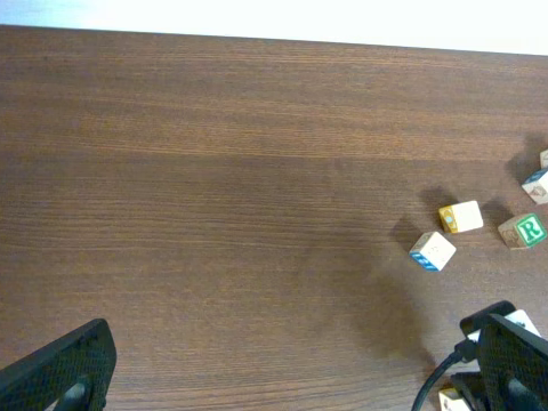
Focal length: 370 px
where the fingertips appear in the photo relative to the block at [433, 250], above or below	below
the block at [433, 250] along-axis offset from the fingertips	262 millimeters
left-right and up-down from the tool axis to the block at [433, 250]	143 millimeters to the right; 143 millimeters down
